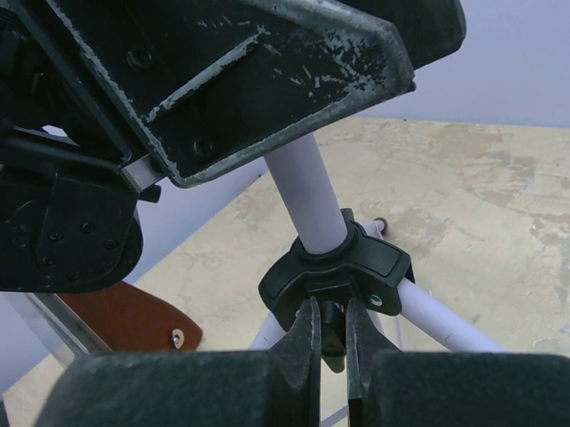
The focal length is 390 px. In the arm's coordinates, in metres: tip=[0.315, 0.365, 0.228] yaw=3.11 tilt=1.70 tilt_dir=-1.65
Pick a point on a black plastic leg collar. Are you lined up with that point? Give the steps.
Black plastic leg collar: at (335, 267)
Where the gripper would land, going straight down: (334, 313)
Gap right in the picture: about 0.005 m
Gap up in the picture: about 0.013 m
Picture right, in the arm's axes = (cos(yaw), sin(yaw)) = (cos(3.11), sin(3.11)) = (-1.000, 0.032)
Picture up, in the arm's axes = (-sin(yaw), cos(yaw)) = (-0.032, -1.000)
Move = gap right * picture right + gap up * picture up = 0.005 * (-1.000, 0.032) + 0.013 * (-0.032, -1.000) = (-0.005, -0.013) m
Target = tip + move = (0.315, 0.365) + (-0.005, -0.013) = (0.310, 0.352) m
Distance to move = sqrt((-0.005)^2 + (-0.013)^2) = 0.014 m
Lined up (within 0.02 m)? 0.014 < 0.02, so yes
